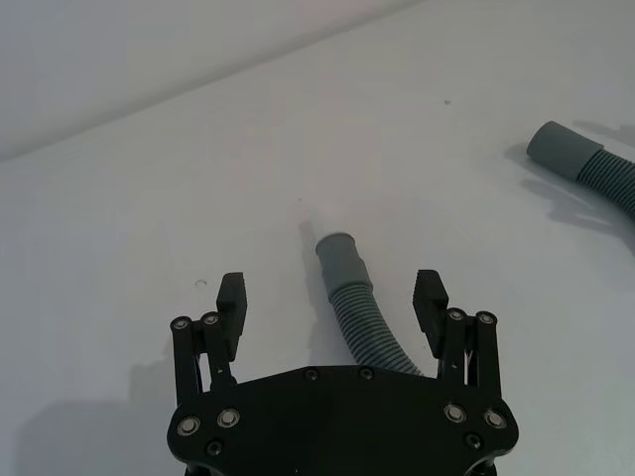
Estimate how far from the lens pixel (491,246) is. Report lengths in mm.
264 mm.
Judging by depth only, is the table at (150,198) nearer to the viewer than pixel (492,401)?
No.
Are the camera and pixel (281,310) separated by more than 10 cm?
Yes.
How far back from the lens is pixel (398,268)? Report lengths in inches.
10.0 in.
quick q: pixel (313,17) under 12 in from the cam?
No.
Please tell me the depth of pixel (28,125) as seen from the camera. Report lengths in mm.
311 mm.
